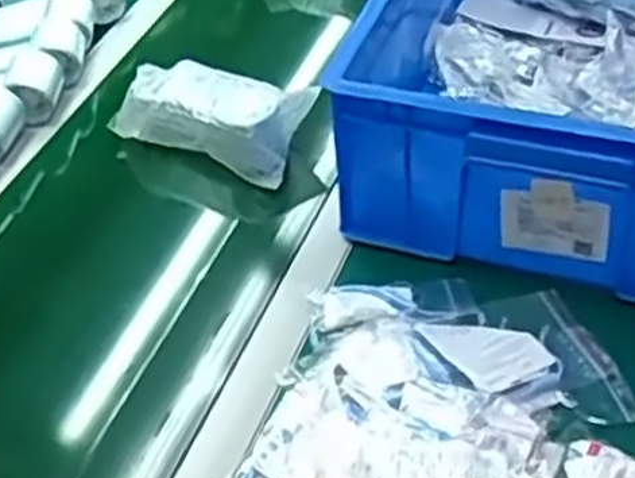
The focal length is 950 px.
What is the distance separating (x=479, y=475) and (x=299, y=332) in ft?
0.663

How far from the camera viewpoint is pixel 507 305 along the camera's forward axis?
0.731m

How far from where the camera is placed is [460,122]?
680mm

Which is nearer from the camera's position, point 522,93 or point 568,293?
point 568,293

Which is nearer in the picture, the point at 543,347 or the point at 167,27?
the point at 543,347

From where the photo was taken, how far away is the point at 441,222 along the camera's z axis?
770 millimetres

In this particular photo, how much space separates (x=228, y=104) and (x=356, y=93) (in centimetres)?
20.9

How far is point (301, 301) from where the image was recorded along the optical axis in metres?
0.764

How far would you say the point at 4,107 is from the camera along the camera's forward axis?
91.1cm

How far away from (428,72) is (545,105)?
12.0 cm

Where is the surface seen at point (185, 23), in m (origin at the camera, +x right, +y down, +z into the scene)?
(-0.206, -0.335, 1.467)

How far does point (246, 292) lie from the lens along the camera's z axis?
2.555 feet

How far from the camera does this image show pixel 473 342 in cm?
69.7

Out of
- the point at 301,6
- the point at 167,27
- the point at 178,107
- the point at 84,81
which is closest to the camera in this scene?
the point at 178,107

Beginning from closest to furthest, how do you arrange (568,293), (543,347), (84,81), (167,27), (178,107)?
(543,347) < (568,293) < (178,107) < (84,81) < (167,27)

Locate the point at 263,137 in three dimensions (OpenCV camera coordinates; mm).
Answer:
(-49, -92, 856)

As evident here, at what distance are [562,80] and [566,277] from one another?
25.1 centimetres

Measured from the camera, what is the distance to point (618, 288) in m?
0.741

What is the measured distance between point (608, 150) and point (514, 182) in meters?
0.087

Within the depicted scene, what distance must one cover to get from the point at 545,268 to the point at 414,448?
223 mm

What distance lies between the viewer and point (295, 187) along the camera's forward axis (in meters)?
0.944

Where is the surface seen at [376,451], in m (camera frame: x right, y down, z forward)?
(0.038, 0.136, 0.615)

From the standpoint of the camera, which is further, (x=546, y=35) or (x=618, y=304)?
(x=546, y=35)
